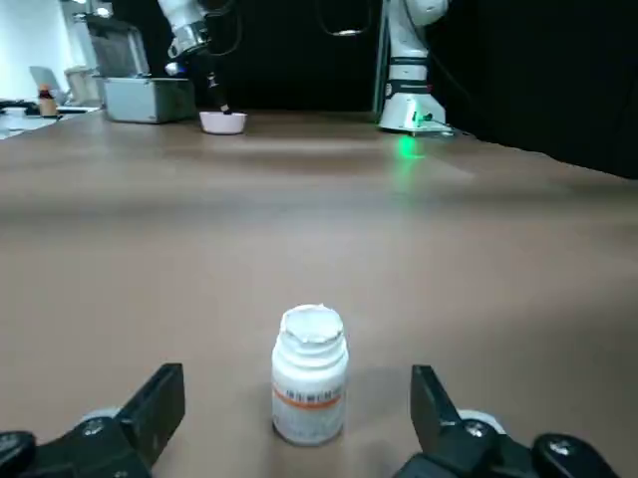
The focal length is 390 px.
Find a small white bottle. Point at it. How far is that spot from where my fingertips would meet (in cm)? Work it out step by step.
Where the fingertips would meet: at (300, 369), depth ≈ 15.6 cm
Small white bottle: at (310, 389), depth ≈ 15.8 cm
Forward = object depth - fingertip depth = 15.8 - 15.6 = 0.2 cm
Right of the fingertips ≈ 0.4 cm
Down from the fingertips ≈ 0.9 cm
Distance = sqrt(forward^2 + right^2 + down^2) = sqrt(0.2^2 + 0.4^2 + 0.9^2) = 1.0 cm
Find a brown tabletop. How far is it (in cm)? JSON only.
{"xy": [131, 270], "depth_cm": 31.2}
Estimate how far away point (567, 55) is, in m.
0.811
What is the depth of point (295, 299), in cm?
28.3
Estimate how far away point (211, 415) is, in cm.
18.5
